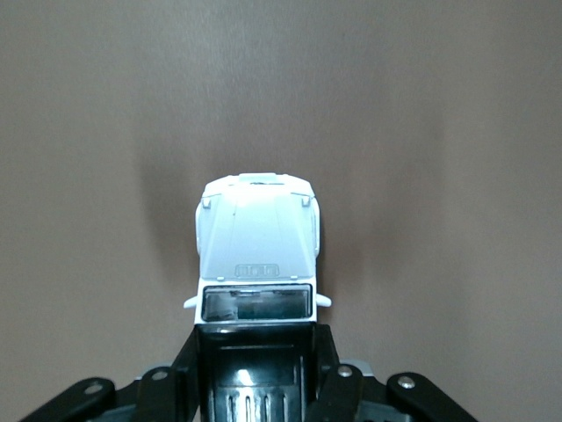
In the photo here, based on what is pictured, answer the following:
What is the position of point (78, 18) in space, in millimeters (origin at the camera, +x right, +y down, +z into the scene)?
(-91, -87, 150)

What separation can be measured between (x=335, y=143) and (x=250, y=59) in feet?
0.18

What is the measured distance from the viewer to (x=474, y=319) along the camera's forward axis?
0.17m

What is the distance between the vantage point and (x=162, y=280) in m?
0.17

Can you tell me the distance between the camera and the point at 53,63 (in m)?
0.15

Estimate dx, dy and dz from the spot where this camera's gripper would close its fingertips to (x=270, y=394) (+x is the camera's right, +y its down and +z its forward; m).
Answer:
(0.005, 0.001, -0.044)

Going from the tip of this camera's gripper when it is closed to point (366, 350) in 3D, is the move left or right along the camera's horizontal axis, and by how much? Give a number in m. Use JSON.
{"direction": "right", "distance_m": 0.053}

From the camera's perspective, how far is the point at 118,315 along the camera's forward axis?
16.9 cm

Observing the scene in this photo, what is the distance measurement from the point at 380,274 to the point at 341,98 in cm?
8.6

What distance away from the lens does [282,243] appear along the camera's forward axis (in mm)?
130

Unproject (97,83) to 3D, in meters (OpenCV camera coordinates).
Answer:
(-0.085, -0.060, 0.154)

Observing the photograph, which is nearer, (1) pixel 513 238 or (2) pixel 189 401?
(2) pixel 189 401

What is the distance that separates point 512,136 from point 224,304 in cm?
15.1

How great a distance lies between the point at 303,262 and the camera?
0.13 m

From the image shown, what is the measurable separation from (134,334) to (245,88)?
13.2 cm

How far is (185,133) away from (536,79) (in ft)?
0.54

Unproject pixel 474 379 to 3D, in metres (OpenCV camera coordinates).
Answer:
(0.099, 0.086, 0.176)

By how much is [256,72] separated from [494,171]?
0.12m

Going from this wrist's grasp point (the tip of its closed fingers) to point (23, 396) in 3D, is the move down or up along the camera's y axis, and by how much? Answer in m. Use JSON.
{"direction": "down", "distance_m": 0.032}

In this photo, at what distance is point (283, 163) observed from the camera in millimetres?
160

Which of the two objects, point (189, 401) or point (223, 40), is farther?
point (223, 40)

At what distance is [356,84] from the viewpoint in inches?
6.09

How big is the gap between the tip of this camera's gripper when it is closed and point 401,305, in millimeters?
72

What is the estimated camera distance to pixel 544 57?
15.4cm
